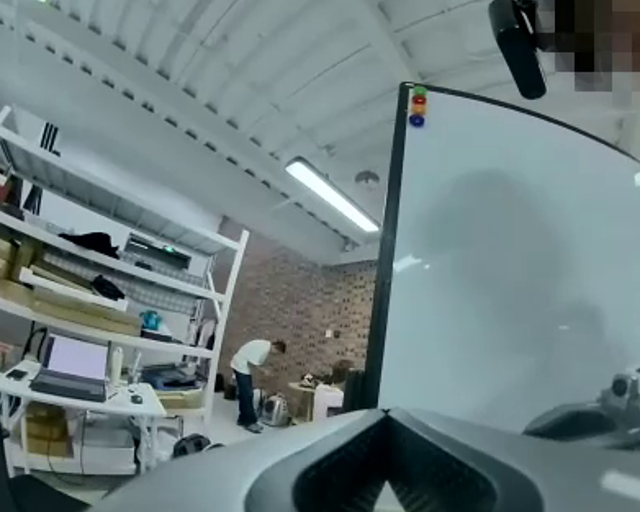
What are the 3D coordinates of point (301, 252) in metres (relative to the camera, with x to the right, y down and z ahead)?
(-0.250, -0.047, 3.468)

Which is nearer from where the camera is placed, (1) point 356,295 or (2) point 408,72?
(2) point 408,72

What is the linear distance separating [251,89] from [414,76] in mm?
1189

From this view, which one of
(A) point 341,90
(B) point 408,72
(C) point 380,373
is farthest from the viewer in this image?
(A) point 341,90

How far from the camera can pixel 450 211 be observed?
0.329m

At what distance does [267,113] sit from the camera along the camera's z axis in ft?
6.435

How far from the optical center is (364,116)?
1777 millimetres

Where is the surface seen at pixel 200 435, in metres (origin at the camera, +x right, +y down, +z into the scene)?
(-0.850, 1.151, 1.380)

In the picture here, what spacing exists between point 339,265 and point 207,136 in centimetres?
235.5

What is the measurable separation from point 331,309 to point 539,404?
330.7cm

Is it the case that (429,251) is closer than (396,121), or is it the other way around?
(429,251)

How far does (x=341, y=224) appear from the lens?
330.0 centimetres

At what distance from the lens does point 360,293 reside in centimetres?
323.0

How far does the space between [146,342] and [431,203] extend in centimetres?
174.8

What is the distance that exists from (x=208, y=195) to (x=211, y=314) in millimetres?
3244

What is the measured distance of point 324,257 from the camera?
359.7 cm

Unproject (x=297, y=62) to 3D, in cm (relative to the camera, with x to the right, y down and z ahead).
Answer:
(-20.4, -129.4, 149.5)

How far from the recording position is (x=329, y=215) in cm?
308.9

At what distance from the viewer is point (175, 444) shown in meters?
1.282

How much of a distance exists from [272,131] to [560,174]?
221.6 centimetres

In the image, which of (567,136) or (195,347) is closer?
(567,136)

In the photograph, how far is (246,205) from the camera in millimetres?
2785

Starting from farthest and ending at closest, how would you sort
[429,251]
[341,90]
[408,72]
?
[341,90], [408,72], [429,251]
